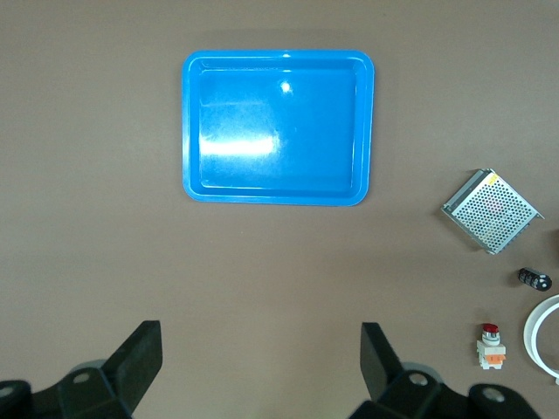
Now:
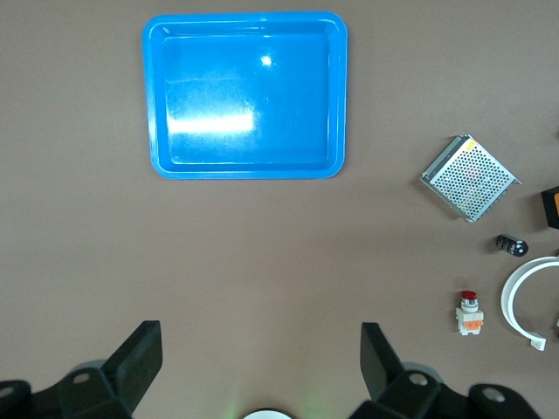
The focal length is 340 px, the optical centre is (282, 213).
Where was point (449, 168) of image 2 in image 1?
[471, 200]
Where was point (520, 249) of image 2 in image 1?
[543, 283]
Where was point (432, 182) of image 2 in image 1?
[454, 214]
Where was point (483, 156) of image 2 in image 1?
[505, 190]
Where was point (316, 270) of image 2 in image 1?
[336, 295]
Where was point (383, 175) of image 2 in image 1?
[404, 204]
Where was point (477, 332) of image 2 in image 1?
[499, 366]
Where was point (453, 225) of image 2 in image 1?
[474, 256]
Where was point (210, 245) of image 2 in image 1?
[234, 266]
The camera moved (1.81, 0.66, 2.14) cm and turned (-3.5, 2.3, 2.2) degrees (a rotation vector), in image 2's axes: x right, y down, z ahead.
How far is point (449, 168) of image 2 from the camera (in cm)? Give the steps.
In image 1: (471, 200)
Lens distortion: small
Without the rotation = (471, 200) rotated by (3.5, -2.3, -2.2) degrees = (453, 173)
Shift in y = 173 - 168 = 5 px, too small to triangulate
Depth by eye ≈ 56.1 cm
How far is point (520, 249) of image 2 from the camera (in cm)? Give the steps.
In image 1: (543, 283)
Lens distortion: small
Without the rotation = (543, 283) rotated by (3.5, -2.3, -2.2) degrees = (522, 251)
Shift in x = 522 - 520 = 2 px, too small to triangulate
Depth by eye ≈ 57.3 cm
